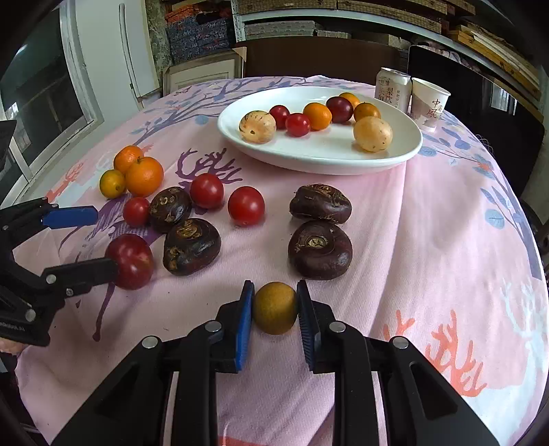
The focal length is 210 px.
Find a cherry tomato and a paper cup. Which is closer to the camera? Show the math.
Cherry tomato: pixel (246, 203), depth ≈ 14.7 cm
Paper cup: pixel (429, 98), depth ≈ 21.1 cm
Compare the depths: 14.7 < 21.1
Answer: cherry tomato
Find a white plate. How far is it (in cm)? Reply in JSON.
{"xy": [330, 151], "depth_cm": 20.9}
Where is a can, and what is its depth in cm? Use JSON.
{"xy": [393, 85], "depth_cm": 23.4}
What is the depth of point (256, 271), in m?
0.139
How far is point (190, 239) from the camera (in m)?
0.133
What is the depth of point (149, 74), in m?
0.945
